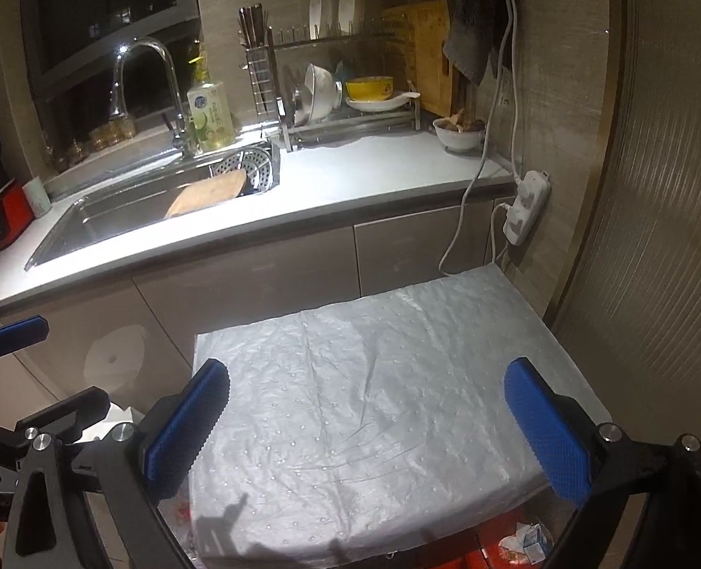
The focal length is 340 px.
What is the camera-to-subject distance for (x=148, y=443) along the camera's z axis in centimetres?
7.2

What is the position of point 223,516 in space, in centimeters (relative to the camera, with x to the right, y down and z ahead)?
(-16.5, 29.6, 32.8)

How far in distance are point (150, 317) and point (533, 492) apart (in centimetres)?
76.5

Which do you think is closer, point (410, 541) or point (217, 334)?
point (410, 541)

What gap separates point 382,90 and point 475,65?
0.337 metres

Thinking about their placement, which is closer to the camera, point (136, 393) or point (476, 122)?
point (476, 122)

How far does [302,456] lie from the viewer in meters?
0.392

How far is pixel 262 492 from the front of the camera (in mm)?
356

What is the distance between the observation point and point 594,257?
1.318 feet

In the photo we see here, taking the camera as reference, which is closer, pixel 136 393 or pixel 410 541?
pixel 410 541

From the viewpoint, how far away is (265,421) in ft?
1.424

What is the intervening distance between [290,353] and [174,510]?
1.660ft

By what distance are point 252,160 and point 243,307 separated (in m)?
0.443

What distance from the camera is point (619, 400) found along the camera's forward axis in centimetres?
39.7

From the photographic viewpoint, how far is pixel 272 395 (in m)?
0.465

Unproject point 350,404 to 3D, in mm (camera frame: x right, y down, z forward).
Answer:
(-1, 166, 445)

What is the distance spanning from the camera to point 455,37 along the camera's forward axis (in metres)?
0.450
